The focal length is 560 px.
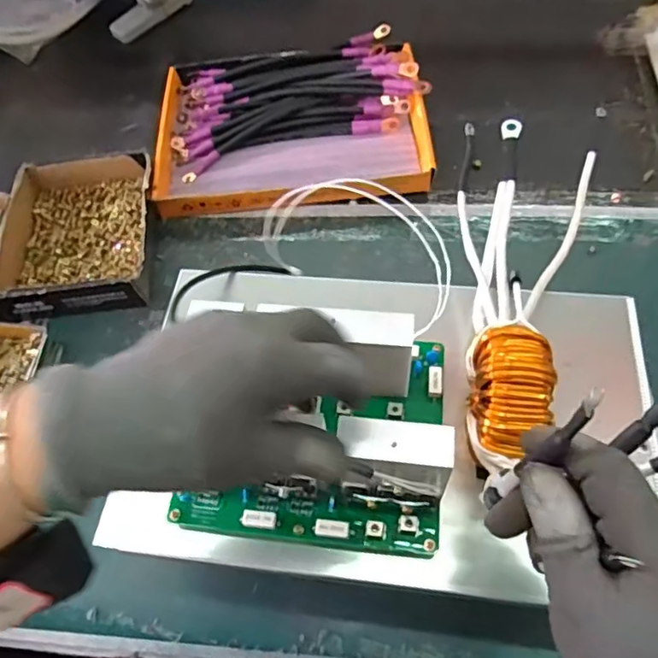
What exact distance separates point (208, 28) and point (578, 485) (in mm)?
920

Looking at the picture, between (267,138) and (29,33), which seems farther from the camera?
(29,33)

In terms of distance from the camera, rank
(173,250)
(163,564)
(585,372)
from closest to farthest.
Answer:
1. (585,372)
2. (163,564)
3. (173,250)

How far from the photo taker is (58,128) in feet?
2.665

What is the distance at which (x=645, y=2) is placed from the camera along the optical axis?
0.853 m

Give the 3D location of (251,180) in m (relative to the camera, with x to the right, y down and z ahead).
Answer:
(-0.100, -0.192, 0.730)

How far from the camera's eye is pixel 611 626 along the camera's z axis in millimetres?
228

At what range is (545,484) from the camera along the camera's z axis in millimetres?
255

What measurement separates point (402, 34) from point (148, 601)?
790 mm

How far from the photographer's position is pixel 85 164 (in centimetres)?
72.9

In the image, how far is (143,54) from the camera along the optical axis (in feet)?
2.967

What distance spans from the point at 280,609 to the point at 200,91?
66.8cm

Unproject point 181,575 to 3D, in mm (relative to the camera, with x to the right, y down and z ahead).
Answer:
(-130, 218, 499)

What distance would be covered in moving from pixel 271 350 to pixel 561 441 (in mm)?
133

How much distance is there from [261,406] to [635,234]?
0.577m

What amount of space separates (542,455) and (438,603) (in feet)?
0.888

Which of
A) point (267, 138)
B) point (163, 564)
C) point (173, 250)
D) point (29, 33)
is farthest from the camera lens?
point (29, 33)

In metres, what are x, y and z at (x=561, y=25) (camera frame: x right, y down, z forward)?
(0.348, -0.454, 0.843)

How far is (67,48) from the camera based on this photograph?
92.6 centimetres

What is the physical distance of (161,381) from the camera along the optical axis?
23.4 centimetres

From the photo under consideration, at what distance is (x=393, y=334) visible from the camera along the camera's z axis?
14.55 inches

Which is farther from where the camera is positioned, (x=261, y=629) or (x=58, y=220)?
(x=58, y=220)
